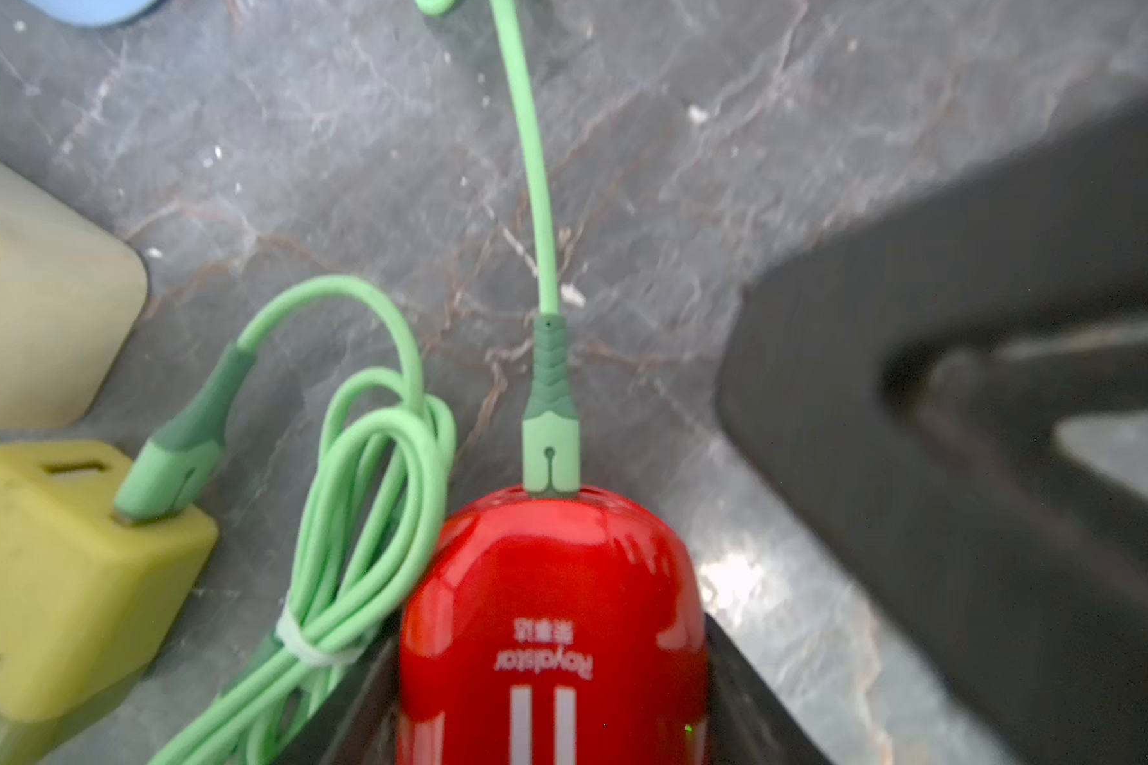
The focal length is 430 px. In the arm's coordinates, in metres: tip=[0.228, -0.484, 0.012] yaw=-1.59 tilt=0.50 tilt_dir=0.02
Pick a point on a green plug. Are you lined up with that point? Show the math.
Green plug: at (551, 435)
Where the gripper would land: (552, 628)
Gap right in the image ≈ 0.000 m
Gap up in the image ≈ 0.041 m
Image right, in the arm's axes = (cos(yaw), sin(yaw)) = (cos(-1.59), sin(-1.59)) = (-0.019, -1.000)
Image up, in the arm's axes = (-sin(yaw), cos(yaw)) = (1.000, -0.019)
Move = gap right × image right + gap up × image up = 0.000 × (-0.019, -1.000) + 0.041 × (1.000, -0.019) = (0.041, -0.001) m
Target = tip + move = (0.228, -0.484) + (0.041, -0.001) = (0.269, -0.485) m
Distance to move = √(0.041² + (-0.001)²) = 0.041 m
Lined up (within 0.02 m)? 0.041 ≥ 0.02, so no
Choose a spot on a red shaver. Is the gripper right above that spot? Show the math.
Red shaver: at (551, 596)
Where the gripper would land: (552, 628)
Gap right in the image ≈ 0.001 m
Gap up in the image ≈ 0.019 m
Image right, in the arm's axes = (cos(yaw), sin(yaw)) = (cos(-1.59), sin(-1.59)) = (-0.019, -1.000)
Image up, in the arm's axes = (-sin(yaw), cos(yaw)) = (1.000, -0.019)
Move = gap right × image right + gap up × image up = 0.001 × (-0.019, -1.000) + 0.019 × (1.000, -0.019) = (0.019, -0.001) m
Target = tip + move = (0.228, -0.484) + (0.019, -0.001) = (0.247, -0.485) m
Distance to move = √(0.019² + (-0.001)²) = 0.019 m
Lined up (within 0.02 m)? 0.019 < 0.02, so yes
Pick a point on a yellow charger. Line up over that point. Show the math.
Yellow charger: at (60, 567)
Where the gripper would land: (552, 628)
Gap right in the image ≈ -0.091 m
Gap up in the image ≈ 0.018 m
Image right, in the arm's axes = (cos(yaw), sin(yaw)) = (cos(-1.59), sin(-1.59)) = (-0.019, -1.000)
Image up, in the arm's axes = (-sin(yaw), cos(yaw)) = (1.000, -0.019)
Move = gap right × image right + gap up × image up = -0.091 × (-0.019, -1.000) + 0.018 × (1.000, -0.019) = (0.020, 0.091) m
Target = tip + move = (0.228, -0.484) + (0.020, 0.091) = (0.248, -0.393) m
Distance to move = √(0.020² + 0.091²) = 0.093 m
Lined up already (within 0.02 m)? 0.093 ≥ 0.02, so no
